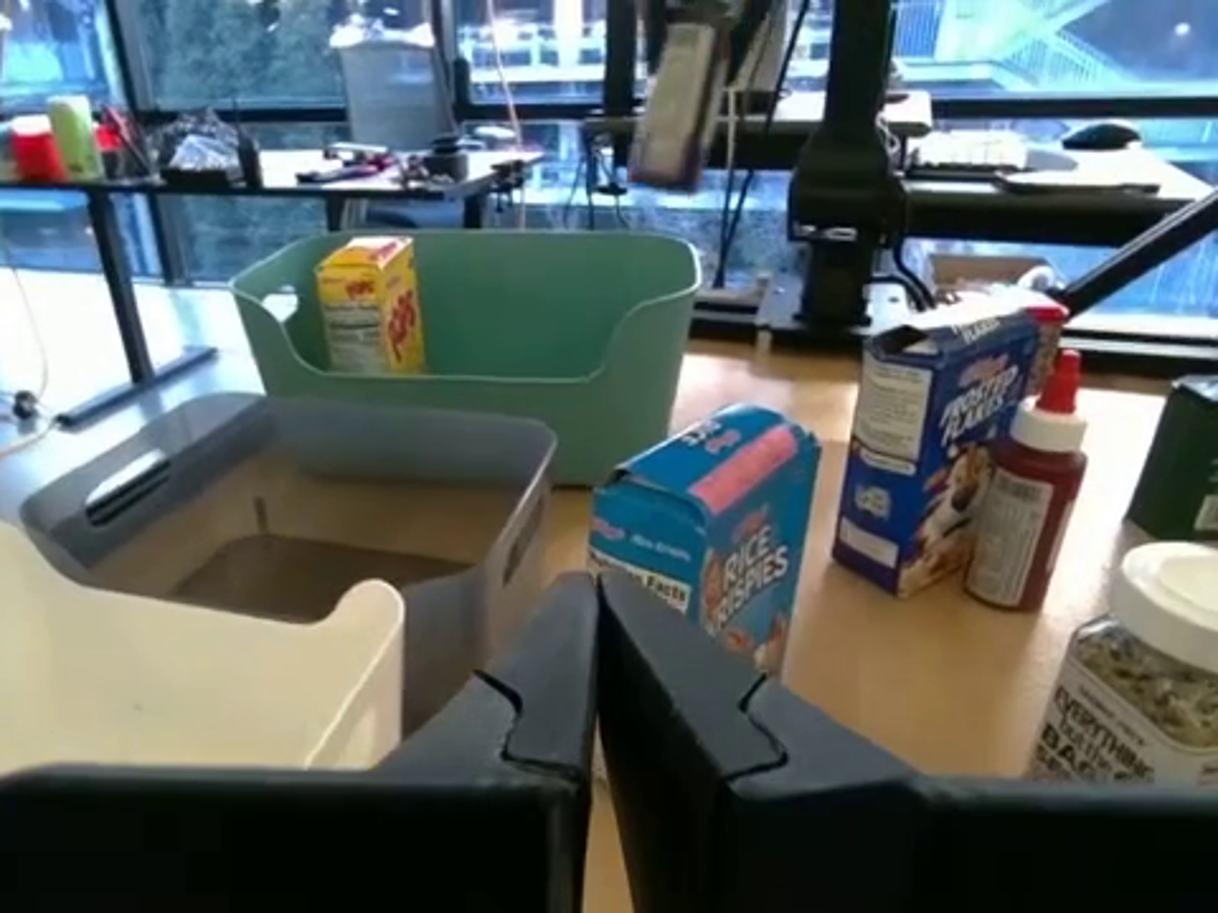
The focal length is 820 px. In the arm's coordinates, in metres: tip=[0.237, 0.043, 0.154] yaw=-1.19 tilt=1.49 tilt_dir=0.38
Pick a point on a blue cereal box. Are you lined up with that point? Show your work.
Blue cereal box: pixel (699, 523)
Going straight down, the gripper lands: below the image
Offset right in the image ≈ 0.041 m
Offset up in the image ≈ 0.107 m
Image right, in the arm's axes = (cos(yaw), sin(yaw)) = (cos(-1.19), sin(-1.19)) = (0.372, -0.928)
Image up, in the arm's axes = (-sin(yaw), cos(yaw)) = (0.928, 0.372)
Move = offset right × image right + offset up × image up = 0.041 × (0.372, -0.928) + 0.107 × (0.928, 0.372) = (0.115, 0.002) m
Target = tip + move = (0.237, 0.043) + (0.115, 0.002) = (0.352, 0.045) m
Length of the move = √(0.115² + 0.002²) = 0.115 m
Lined up (within 0.02 m)? 0.115 ≥ 0.02, so no
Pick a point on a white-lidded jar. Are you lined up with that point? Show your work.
White-lidded jar: pixel (1191, 670)
Going straight down, the gripper lands: below the image
Offset right in the image ≈ 0.162 m
Offset up in the image ≈ 0.074 m
Image right, in the arm's axes = (cos(yaw), sin(yaw)) = (cos(-1.19), sin(-1.19)) = (0.372, -0.928)
Image up, in the arm's axes = (-sin(yaw), cos(yaw)) = (0.928, 0.372)
Move = offset right × image right + offset up × image up = 0.162 × (0.372, -0.928) + 0.074 × (0.928, 0.372) = (0.129, -0.123) m
Target = tip + move = (0.237, 0.043) + (0.129, -0.123) = (0.366, -0.080) m
Length of the move = √(0.129² + (-0.123)²) = 0.178 m
Lined up (within 0.02 m)? 0.178 ≥ 0.02, so no
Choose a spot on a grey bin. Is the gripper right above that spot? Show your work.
Grey bin: pixel (270, 498)
Going straight down, the gripper lands: below the image
Offset right in the image ≈ -0.143 m
Offset up in the image ≈ 0.312 m
Image right, in the arm's axes = (cos(yaw), sin(yaw)) = (cos(-1.19), sin(-1.19)) = (0.372, -0.928)
Image up, in the arm's axes = (-sin(yaw), cos(yaw)) = (0.928, 0.372)
Move = offset right × image right + offset up × image up = -0.143 × (0.372, -0.928) + 0.312 × (0.928, 0.372) = (0.236, 0.249) m
Target = tip + move = (0.237, 0.043) + (0.236, 0.249) = (0.473, 0.292) m
Length of the move = √(0.236² + 0.249²) = 0.343 m
Lined up (within 0.02 m)? 0.343 ≥ 0.02, so no
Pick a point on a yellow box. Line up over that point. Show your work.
Yellow box: pixel (366, 275)
Going straight down, the gripper lands: below the image
Offset right in the image ≈ -0.099 m
Offset up in the image ≈ 0.405 m
Image right, in the arm's axes = (cos(yaw), sin(yaw)) = (cos(-1.19), sin(-1.19)) = (0.372, -0.928)
Image up, in the arm's axes = (-sin(yaw), cos(yaw)) = (0.928, 0.372)
Move = offset right × image right + offset up × image up = -0.099 × (0.372, -0.928) + 0.405 × (0.928, 0.372) = (0.339, 0.243) m
Target = tip + move = (0.237, 0.043) + (0.339, 0.243) = (0.576, 0.286) m
Length of the move = √(0.339² + 0.243²) = 0.417 m
Lined up before moving (within 0.02 m)? 0.417 ≥ 0.02, so no
